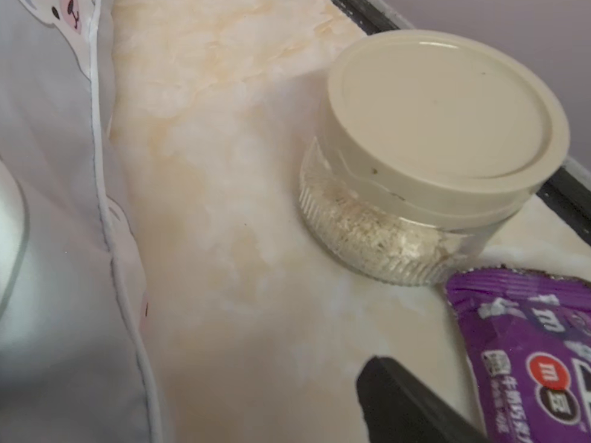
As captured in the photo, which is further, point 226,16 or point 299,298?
point 226,16

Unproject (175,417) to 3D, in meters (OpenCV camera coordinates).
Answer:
(-0.049, 0.073, 0.166)

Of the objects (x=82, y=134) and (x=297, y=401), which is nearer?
(x=82, y=134)

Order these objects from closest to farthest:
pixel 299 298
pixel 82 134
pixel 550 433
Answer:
pixel 82 134 → pixel 550 433 → pixel 299 298

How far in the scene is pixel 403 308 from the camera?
0.209m

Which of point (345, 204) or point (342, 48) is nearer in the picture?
point (345, 204)

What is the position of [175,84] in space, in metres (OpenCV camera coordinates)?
(-0.082, -0.089, 0.267)

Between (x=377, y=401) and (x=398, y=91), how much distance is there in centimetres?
11.3

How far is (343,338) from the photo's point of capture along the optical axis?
19.7cm

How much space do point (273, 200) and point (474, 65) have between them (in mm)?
105

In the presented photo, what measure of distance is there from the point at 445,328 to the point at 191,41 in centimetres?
23.5

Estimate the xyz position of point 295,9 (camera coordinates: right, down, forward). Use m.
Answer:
(0.000, -0.164, 0.334)

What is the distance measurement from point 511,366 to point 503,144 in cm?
7.5

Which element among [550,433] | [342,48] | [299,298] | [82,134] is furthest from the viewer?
[342,48]

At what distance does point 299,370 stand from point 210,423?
42 millimetres

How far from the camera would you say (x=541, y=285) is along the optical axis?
0.665 ft

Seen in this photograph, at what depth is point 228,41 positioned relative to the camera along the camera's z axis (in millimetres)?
298

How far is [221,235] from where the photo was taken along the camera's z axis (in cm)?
21.1

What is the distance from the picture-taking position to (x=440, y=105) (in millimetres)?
174

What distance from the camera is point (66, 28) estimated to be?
0.540 ft

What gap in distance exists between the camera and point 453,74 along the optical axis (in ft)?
0.606

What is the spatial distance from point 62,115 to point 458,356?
18.7cm

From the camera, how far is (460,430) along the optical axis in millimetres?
85
